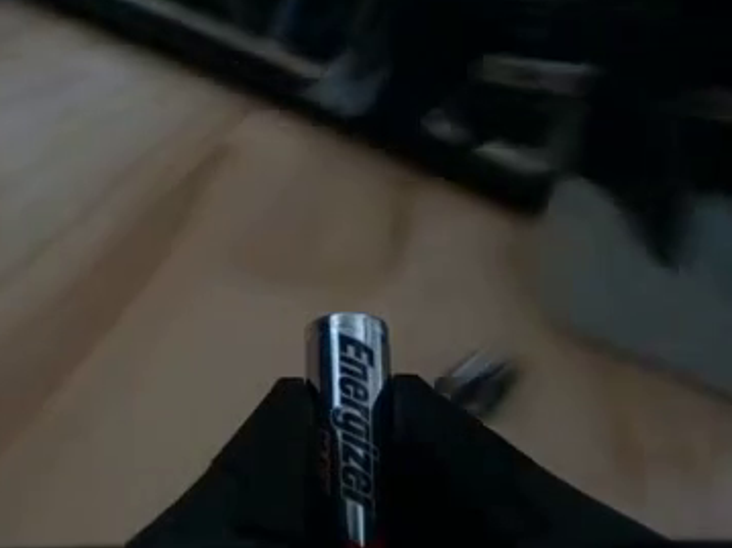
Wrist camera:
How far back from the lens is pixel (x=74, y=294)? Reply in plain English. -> Pixel (x=74, y=294) appears at a camera distance of 0.276 meters.
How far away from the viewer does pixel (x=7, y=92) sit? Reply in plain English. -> In camera coordinates, pixel (x=7, y=92) has a depth of 0.403 meters.
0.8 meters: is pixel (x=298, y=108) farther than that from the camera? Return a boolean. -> False
